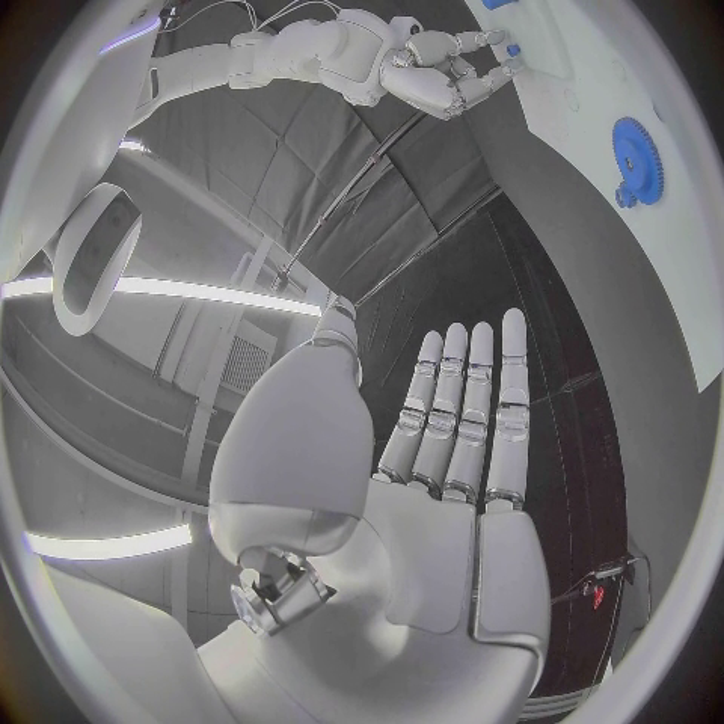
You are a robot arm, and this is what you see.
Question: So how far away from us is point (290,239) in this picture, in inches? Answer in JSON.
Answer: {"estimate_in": 45.4}

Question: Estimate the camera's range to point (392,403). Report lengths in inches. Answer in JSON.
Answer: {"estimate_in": 43.6}

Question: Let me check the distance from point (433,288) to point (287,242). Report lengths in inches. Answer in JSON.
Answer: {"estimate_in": 36.9}

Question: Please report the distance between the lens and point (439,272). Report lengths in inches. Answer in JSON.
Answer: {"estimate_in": 40.4}

